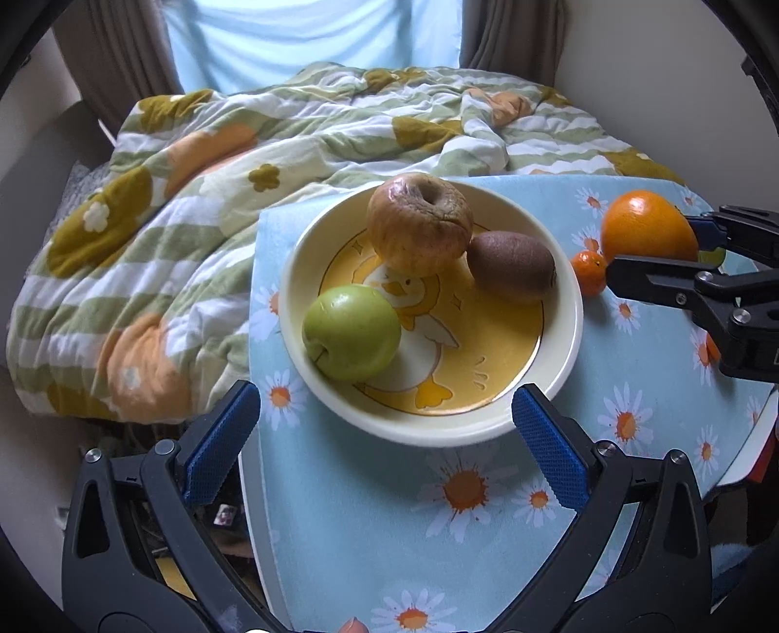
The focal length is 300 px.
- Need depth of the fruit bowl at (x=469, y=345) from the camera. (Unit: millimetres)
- 191 millimetres.
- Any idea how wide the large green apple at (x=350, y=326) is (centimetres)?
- 5.3 centimetres.
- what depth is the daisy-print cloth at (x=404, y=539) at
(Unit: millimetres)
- 135 millimetres.
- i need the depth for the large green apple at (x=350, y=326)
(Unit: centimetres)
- 15.1 centimetres.
